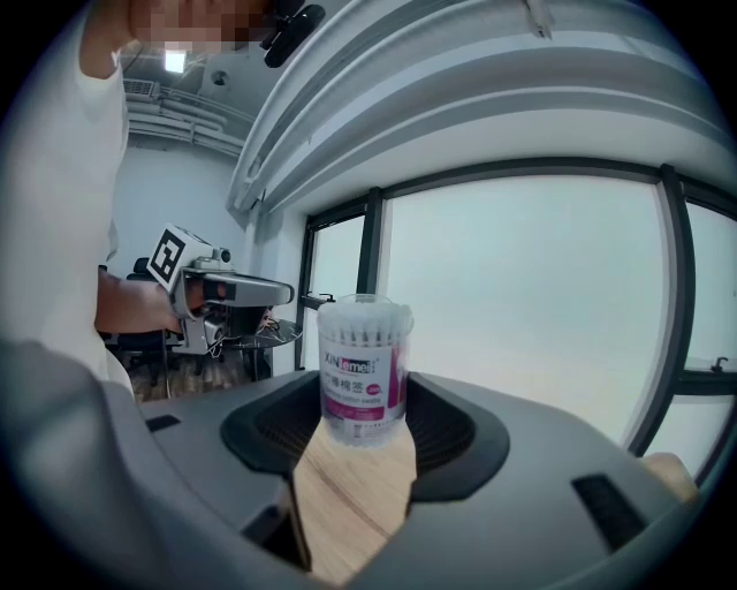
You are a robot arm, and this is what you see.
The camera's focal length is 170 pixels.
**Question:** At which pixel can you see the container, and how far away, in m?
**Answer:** <364, 370>, 0.073 m

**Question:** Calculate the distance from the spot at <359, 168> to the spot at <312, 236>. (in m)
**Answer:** Close to 1.023 m.

